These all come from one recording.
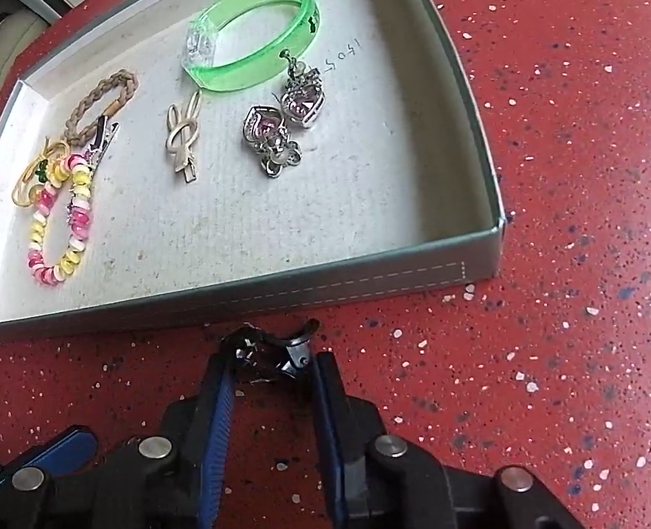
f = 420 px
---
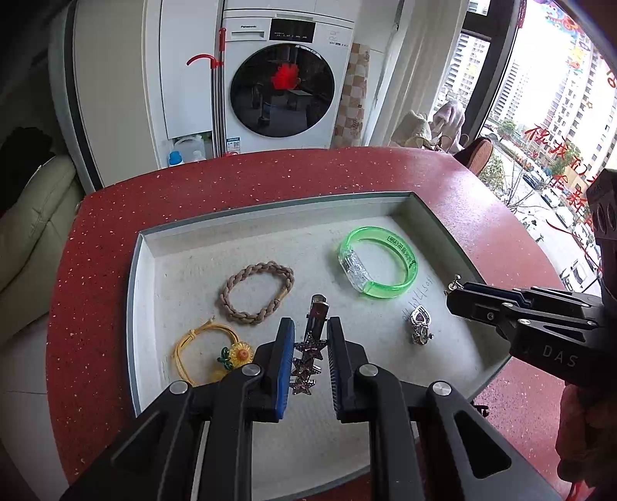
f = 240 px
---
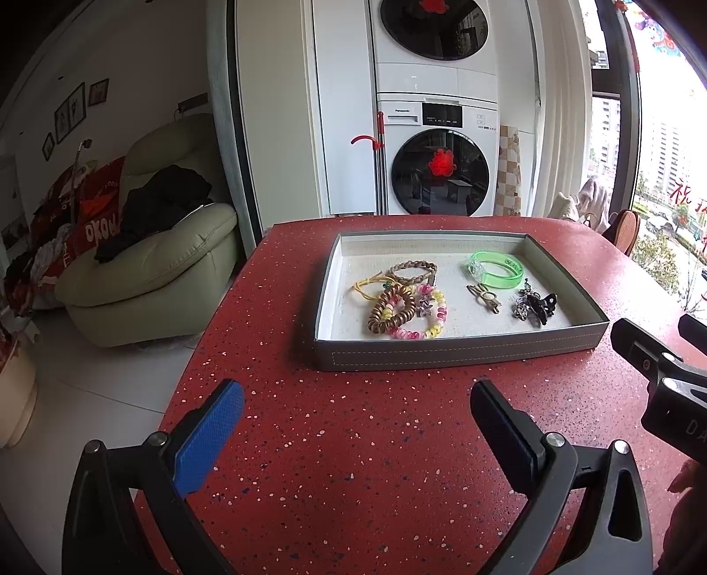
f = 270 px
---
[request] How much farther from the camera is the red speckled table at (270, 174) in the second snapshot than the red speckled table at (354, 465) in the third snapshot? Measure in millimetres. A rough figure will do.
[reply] 138 millimetres
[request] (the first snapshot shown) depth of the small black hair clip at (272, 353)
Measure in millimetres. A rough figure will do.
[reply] approximately 125 millimetres
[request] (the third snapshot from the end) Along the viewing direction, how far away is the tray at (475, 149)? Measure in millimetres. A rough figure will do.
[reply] approximately 106 millimetres
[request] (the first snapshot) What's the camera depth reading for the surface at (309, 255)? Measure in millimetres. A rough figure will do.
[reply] approximately 144 millimetres
